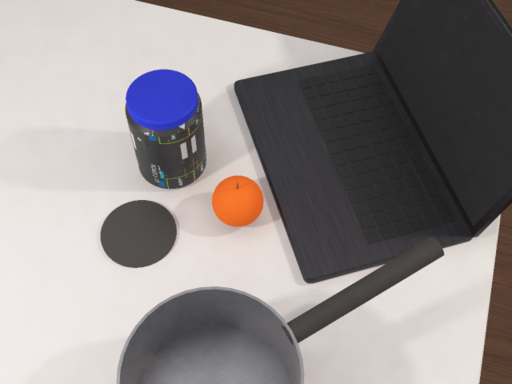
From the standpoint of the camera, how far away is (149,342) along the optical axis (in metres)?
0.656

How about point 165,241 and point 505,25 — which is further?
point 165,241

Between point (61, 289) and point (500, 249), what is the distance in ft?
3.993

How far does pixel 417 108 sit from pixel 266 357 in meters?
0.376

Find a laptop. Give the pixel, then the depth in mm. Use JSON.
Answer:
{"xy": [390, 138], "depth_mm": 840}

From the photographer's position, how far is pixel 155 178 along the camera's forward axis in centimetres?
78.8

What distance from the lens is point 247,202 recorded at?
74.1cm

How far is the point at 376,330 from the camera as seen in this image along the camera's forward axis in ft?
2.343

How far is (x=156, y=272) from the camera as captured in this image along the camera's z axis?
2.456 feet

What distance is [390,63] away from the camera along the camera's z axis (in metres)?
0.888

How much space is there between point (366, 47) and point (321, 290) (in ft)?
4.589

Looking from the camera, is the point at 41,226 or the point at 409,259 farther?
the point at 41,226

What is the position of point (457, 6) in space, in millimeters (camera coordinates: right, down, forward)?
(234, -216, 758)

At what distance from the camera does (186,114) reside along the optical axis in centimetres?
70.8

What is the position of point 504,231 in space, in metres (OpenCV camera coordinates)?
(0.630, 0.100, 1.653)

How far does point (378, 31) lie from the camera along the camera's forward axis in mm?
2034

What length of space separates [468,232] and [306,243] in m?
0.192

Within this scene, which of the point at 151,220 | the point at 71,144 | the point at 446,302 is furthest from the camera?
the point at 71,144
